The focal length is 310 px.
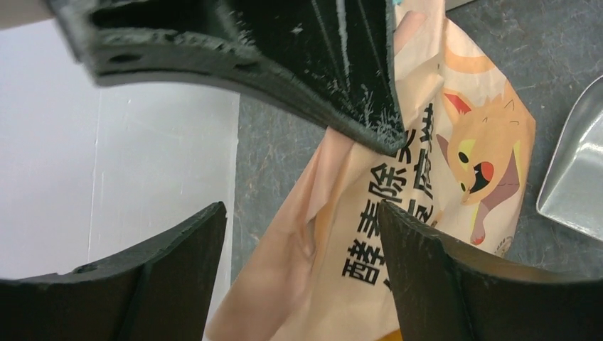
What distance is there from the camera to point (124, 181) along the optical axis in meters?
0.48

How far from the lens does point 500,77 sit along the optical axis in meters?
0.24

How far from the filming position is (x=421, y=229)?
106mm

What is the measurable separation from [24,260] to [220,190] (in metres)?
0.29

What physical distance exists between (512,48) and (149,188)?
0.53 meters

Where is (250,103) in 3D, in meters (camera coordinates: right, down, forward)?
(-0.108, -0.131, 0.594)

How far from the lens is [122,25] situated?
0.07m

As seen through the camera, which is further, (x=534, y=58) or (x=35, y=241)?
(x=35, y=241)

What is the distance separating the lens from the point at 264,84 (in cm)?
10.6

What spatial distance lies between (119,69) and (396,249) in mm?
114

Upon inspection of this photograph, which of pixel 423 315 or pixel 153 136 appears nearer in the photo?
pixel 423 315

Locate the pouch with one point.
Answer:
(335,284)

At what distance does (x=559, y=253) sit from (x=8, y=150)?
62.3cm

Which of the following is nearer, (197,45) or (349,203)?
(197,45)

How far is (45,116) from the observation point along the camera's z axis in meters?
0.41

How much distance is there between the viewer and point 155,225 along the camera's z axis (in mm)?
510

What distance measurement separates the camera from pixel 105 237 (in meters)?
0.46

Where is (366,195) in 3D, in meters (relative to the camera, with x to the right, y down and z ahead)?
(0.035, 0.014, 0.178)
